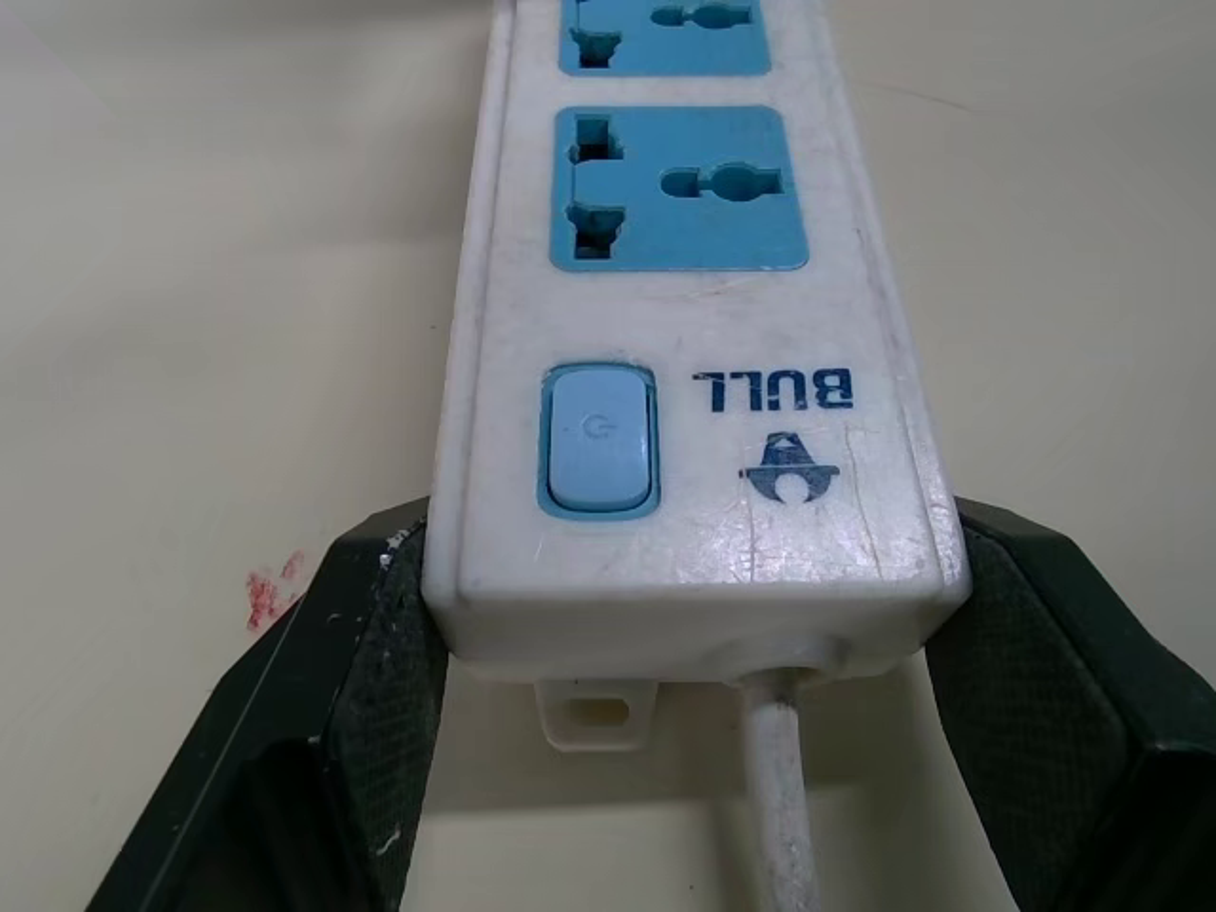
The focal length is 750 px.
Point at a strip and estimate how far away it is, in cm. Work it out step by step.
Location: (684, 379)
Endpoints: (442, 412), (942, 474)
Span in pixels = √((942 - 442)² + (474 - 412)²) = 504 px
Physical span ≈ 5.6 cm
Depth = focal length · physical span / span in pixels = 750 · 5.6 / 504 = 8.3 cm
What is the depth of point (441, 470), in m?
0.082
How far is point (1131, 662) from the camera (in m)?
0.061
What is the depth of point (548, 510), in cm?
7.8
